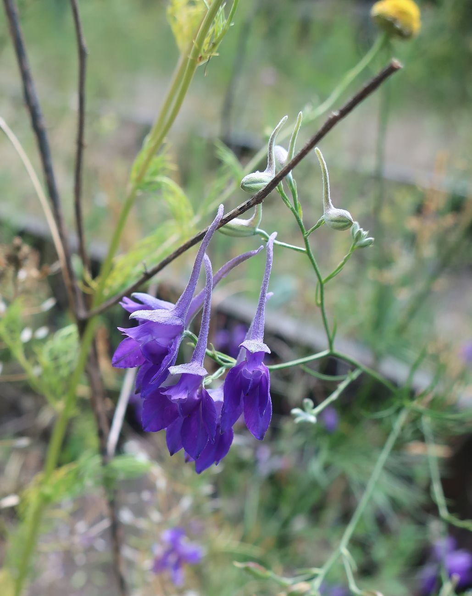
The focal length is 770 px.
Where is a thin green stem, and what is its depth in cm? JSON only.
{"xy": [313, 264], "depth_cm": 13.8}
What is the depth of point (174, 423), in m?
0.130
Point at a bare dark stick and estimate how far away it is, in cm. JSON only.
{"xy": [267, 188], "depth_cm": 12.2}
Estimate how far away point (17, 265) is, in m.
0.202
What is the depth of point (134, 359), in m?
0.134
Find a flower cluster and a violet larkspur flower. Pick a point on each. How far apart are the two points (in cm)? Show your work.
Flower cluster: pixel (187, 381), depth ≈ 12.3 cm
Violet larkspur flower: pixel (251, 372), depth ≈ 12.2 cm
Offset across the image ≈ 1.0 cm
Depth offset = 12.3 - 12.2 = 0.1 cm
Distance = √(offset across the image² + depth offset²) = √(1.0² + 0.1²) = 1.0 cm
